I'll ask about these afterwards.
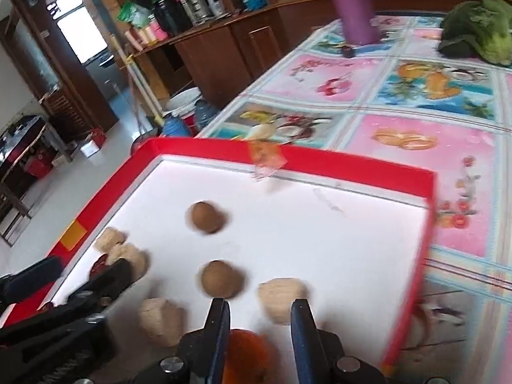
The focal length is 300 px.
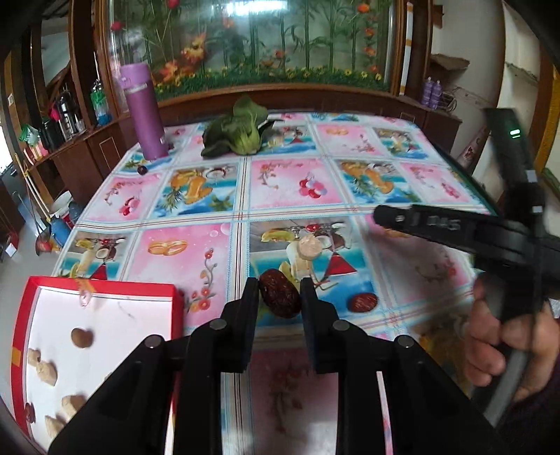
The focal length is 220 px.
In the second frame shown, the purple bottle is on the left.
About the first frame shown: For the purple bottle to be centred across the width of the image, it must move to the left.
